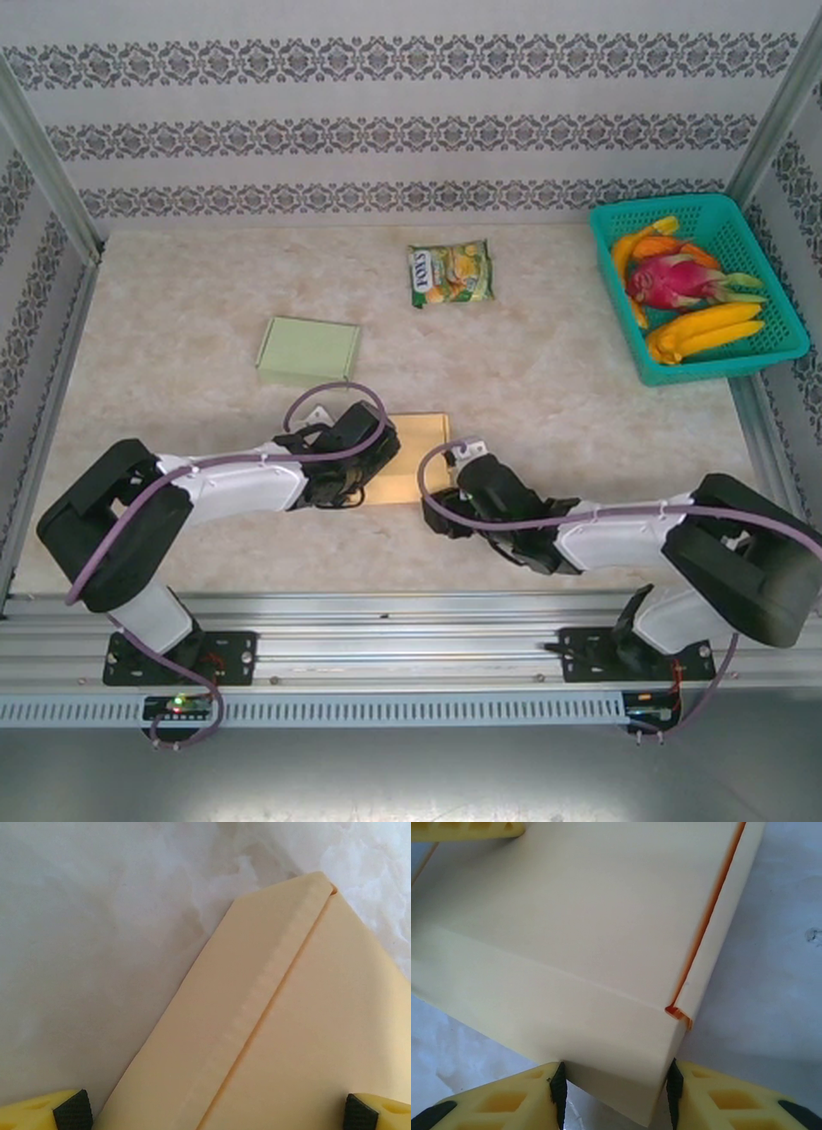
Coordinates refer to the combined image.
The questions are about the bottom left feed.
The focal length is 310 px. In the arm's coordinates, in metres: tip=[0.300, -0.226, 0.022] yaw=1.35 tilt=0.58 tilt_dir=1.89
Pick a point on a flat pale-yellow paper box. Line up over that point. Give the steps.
Flat pale-yellow paper box: at (296, 1039)
Spot straight below the gripper: (215, 1106)
Gap right in the picture ≈ 0.013 m
Gap up in the picture ≈ 0.024 m
Picture right, in the arm's axes = (cos(yaw), sin(yaw)) = (cos(1.35), sin(1.35)) = (0.219, 0.976)
Picture up, in the arm's axes = (-sin(yaw), cos(yaw)) = (-0.976, 0.219)
Move = gap right × picture right + gap up × picture up = 0.013 × (0.219, 0.976) + 0.024 × (-0.976, 0.219) = (-0.021, 0.018) m
New position = tip + move = (0.300, -0.226) + (-0.021, 0.018) = (0.279, -0.208) m
Distance to move = √((-0.021)² + 0.018²) = 0.028 m
Lined up before the move (within 0.02 m)? 0.028 ≥ 0.02, so no
